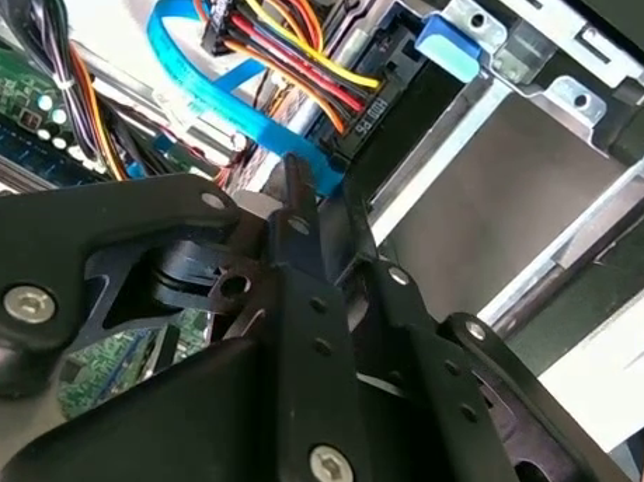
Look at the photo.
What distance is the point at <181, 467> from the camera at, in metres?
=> Roughly 0.065 metres.
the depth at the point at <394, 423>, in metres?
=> Approximately 0.090 metres.
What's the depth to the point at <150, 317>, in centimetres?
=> 11.1 centimetres from the camera.
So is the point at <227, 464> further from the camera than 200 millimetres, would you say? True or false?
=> false
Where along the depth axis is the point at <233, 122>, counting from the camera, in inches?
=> Maybe 6.3 inches.
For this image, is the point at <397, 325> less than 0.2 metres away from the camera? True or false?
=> true
